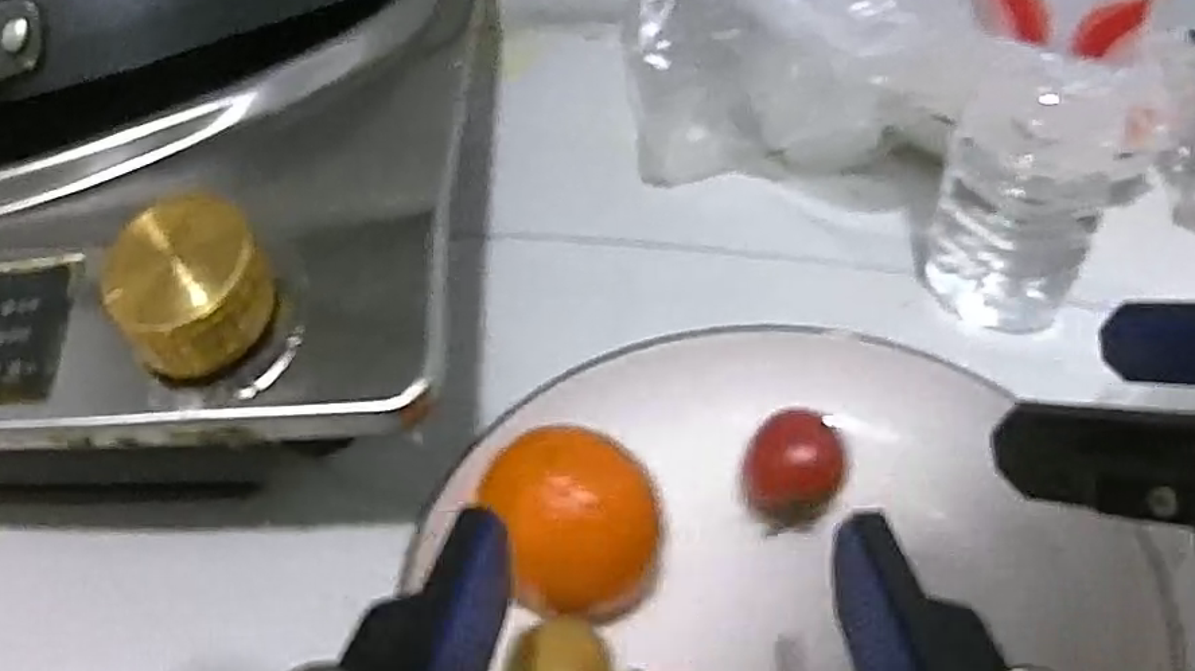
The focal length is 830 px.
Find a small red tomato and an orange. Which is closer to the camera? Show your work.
Small red tomato: at (793, 463), depth ~ 20.8 cm
Orange: at (569, 492), depth ~ 17.1 cm
Comparison: 17.1 < 20.8
Closer to the camera: orange
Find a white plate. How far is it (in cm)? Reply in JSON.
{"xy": [1062, 584], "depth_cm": 18.9}
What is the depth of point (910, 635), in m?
0.09
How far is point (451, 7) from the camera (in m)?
0.32
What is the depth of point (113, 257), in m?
0.15
